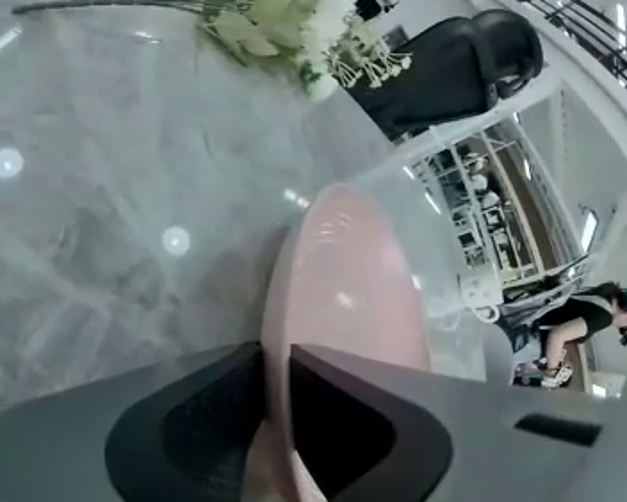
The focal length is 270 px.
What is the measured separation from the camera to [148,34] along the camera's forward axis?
0.132 m

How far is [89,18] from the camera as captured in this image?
0.315 feet

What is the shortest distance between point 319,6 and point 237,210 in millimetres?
214

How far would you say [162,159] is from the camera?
12.7 centimetres

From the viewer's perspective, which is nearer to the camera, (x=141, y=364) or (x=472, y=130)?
(x=141, y=364)

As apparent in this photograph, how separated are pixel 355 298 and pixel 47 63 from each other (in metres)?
0.242

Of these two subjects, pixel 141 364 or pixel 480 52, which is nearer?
pixel 141 364

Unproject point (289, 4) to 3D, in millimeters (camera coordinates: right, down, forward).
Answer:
(-14, -211, 174)

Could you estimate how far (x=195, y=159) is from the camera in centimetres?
14.5

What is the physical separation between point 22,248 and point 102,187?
0.045 m

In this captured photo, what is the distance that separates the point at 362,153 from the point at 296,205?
0.206m

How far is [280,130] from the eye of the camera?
0.226 meters

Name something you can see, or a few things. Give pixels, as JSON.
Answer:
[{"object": "plate", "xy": [350, 282]}]

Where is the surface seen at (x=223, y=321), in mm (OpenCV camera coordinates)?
(-46, 38, 135)

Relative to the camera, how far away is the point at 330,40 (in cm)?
21.3

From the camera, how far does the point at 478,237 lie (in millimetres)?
3492

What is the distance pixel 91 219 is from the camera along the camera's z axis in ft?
0.301

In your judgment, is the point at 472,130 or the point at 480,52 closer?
the point at 480,52
